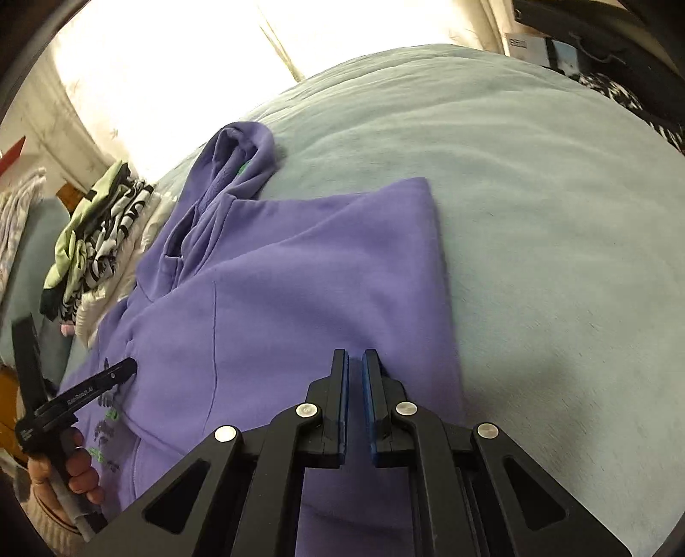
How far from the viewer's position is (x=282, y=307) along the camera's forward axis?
0.170 m

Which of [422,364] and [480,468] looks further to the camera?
[422,364]

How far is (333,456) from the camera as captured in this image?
0.214 ft

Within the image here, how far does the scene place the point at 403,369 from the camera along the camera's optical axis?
0.121m

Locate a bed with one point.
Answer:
[557,214]

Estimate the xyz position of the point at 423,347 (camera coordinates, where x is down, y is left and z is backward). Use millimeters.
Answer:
(28, -39, -124)

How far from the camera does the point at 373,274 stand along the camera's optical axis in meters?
0.158

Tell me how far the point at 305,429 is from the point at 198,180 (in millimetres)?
495

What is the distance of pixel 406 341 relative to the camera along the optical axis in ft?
0.418

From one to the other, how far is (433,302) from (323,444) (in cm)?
9.3

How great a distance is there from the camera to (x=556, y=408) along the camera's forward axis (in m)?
0.081

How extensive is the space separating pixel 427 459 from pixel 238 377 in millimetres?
139

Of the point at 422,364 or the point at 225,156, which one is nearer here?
the point at 422,364

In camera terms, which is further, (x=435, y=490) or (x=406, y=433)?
(x=406, y=433)

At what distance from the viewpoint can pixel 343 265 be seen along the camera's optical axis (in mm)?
169

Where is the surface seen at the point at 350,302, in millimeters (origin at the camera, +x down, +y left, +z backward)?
(7, -4, -153)

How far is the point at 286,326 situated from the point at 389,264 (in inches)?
2.93

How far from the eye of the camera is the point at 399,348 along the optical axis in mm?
127
